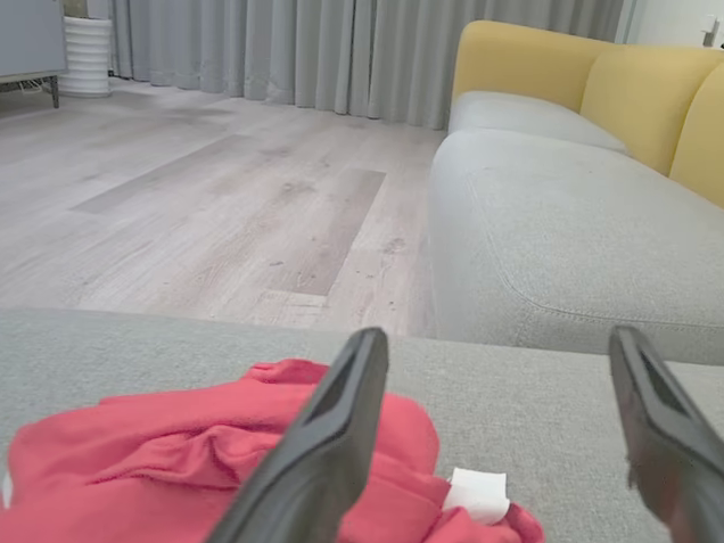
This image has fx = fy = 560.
Question: What depth would a depth sensor at the camera report for point <353, 92>?
A. 3605 mm
B. 17388 mm
C. 7918 mm
Answer: A

Question: Is the camera more than 1000 mm away from point <673, 332>?
A. No
B. Yes
Answer: A

Question: Tell me if point <544, 419> is farther away than point <441, 214>.
A. Yes
B. No
Answer: B

